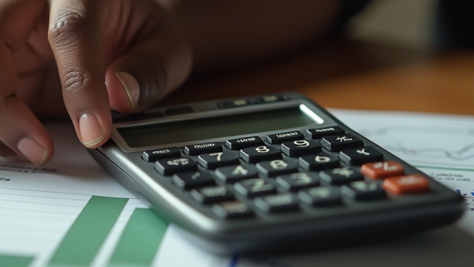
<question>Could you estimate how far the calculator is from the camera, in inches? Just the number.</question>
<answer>16</answer>
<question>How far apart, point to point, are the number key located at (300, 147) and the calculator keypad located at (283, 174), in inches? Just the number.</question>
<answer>1</answer>
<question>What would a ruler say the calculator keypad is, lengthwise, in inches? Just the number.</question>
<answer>4</answer>
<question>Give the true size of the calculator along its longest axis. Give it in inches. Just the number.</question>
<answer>5</answer>
